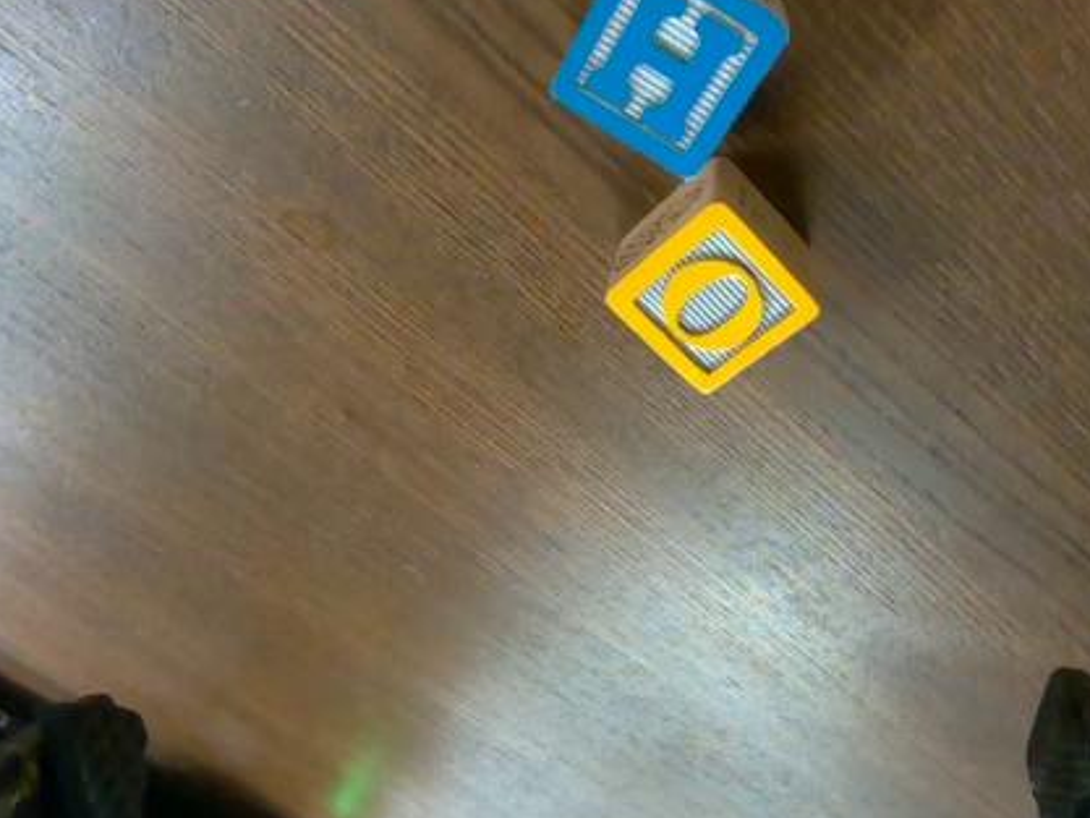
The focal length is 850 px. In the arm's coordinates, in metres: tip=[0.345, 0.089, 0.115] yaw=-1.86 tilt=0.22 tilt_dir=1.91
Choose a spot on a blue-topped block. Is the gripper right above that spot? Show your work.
Blue-topped block: pixel (683, 35)
Where the gripper would land: (639, 355)
Error right in the image ≈ 0.003 m
Error up in the image ≈ 0.059 m
Image right, in the arm's axes = (cos(yaw), sin(yaw)) = (cos(-1.86), sin(-1.86)) = (-0.285, -0.958)
Image up, in the arm's axes = (-sin(yaw), cos(yaw)) = (0.958, -0.285)
Move = error right · image right + error up · image up = 0.003 · (-0.285, -0.958) + 0.059 · (0.958, -0.285) = (0.056, -0.020) m
Goal = tip + move = (0.345, 0.089) + (0.056, -0.020) = (0.401, 0.069) m
Distance to move = √(0.056² + (-0.020)²) = 0.059 m
Lined up (within 0.02 m)? 0.059 ≥ 0.02, so no
